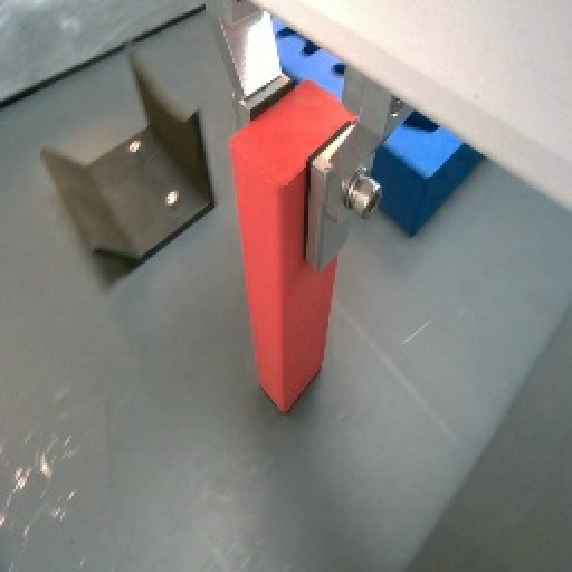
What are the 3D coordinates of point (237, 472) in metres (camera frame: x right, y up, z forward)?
(-0.026, -0.088, 0.219)

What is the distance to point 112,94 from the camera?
1.358 feet

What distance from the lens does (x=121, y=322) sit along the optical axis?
27.1 centimetres

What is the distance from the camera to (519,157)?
62 millimetres

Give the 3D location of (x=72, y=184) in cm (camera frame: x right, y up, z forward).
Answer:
(-18.0, 6.6, 30.1)

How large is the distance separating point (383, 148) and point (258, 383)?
0.17 m

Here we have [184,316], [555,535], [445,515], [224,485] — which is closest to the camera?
[555,535]

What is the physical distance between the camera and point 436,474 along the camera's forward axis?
0.21 meters

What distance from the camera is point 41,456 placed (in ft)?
0.75

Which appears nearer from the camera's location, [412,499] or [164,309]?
[412,499]

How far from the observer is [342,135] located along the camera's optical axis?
4.56 inches

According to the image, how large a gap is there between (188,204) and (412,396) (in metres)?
0.22

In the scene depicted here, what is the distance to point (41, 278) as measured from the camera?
294 mm

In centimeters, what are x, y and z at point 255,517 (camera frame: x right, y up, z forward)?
(-1.4, -10.4, 20.7)

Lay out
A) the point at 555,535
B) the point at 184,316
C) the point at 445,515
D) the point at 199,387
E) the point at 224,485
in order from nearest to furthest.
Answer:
the point at 555,535, the point at 445,515, the point at 224,485, the point at 199,387, the point at 184,316

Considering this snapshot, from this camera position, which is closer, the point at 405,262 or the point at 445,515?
the point at 445,515

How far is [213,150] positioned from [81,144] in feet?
0.48

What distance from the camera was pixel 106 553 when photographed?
202 mm

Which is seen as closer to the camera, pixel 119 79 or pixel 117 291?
pixel 117 291

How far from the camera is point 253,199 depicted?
130 millimetres

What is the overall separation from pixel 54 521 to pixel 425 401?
242 mm

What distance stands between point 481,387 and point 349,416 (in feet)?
0.30
